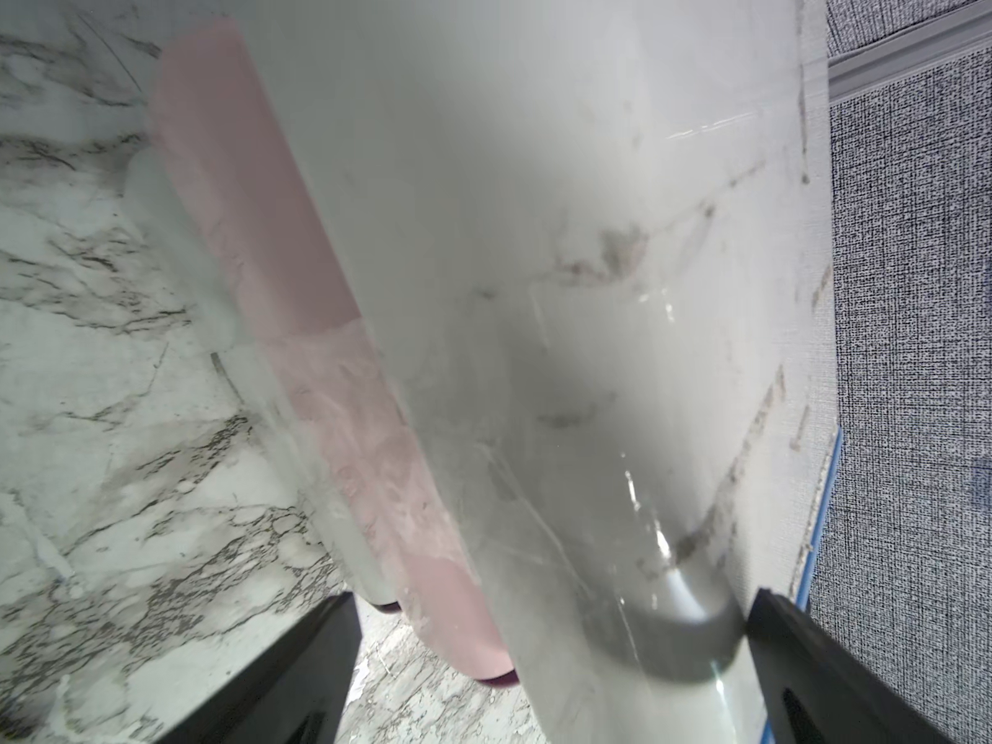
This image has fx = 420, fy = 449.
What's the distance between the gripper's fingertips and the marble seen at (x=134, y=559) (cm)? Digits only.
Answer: 19.9
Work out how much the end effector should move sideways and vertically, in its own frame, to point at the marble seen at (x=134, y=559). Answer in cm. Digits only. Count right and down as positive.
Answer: (-17.9, 5.8)
